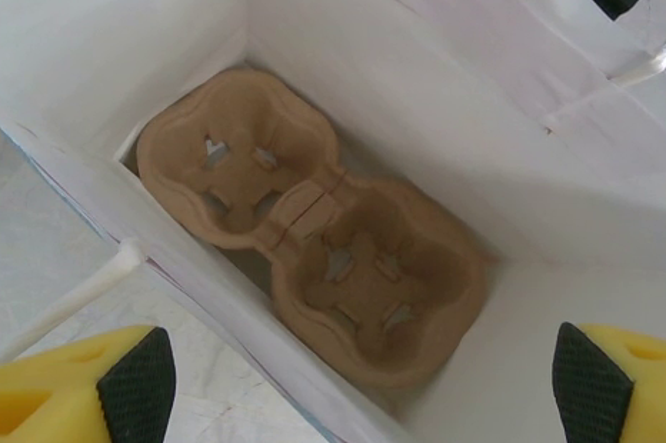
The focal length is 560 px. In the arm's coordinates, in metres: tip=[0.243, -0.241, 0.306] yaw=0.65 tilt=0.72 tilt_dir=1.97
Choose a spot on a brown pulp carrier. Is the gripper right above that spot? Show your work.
Brown pulp carrier: pixel (312, 217)
Spot straight below the gripper: (274, 302)
Offset right in the image ≈ 0.020 m
Offset up in the image ≈ 0.046 m
Image right, in the arm's axes = (cos(yaw), sin(yaw)) = (cos(0.65), sin(0.65)) = (0.796, 0.605)
Image up, in the arm's axes = (-sin(yaw), cos(yaw)) = (-0.605, 0.796)
Move = offset right * image right + offset up * image up = 0.020 * (0.796, 0.605) + 0.046 * (-0.605, 0.796) = (-0.012, 0.049) m
Goal = tip + move = (0.243, -0.241) + (-0.012, 0.049) = (0.231, -0.192) m
Length of the move = sqrt((-0.012)^2 + 0.049^2) = 0.050 m
Lined up (within 0.02 m)? 0.050 >= 0.02, so no
